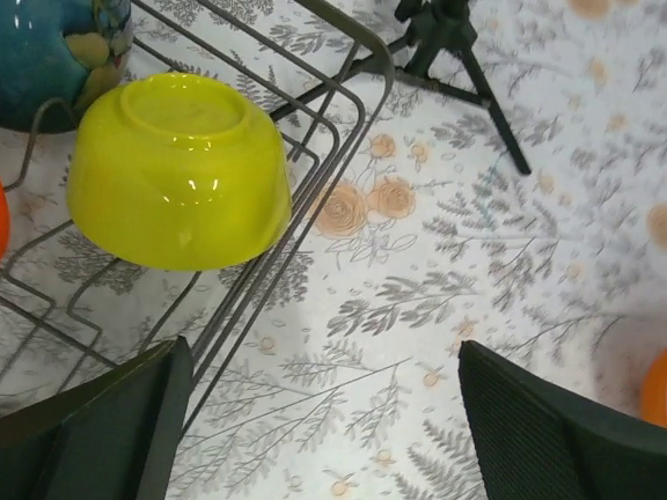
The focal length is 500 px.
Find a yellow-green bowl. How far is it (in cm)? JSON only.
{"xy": [177, 182], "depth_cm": 21.0}
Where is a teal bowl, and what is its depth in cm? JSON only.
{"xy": [7, 54], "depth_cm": 20.2}
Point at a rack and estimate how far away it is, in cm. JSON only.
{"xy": [61, 350], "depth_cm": 28.4}
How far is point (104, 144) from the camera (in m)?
0.210
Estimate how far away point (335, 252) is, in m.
0.326
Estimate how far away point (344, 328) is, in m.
0.318
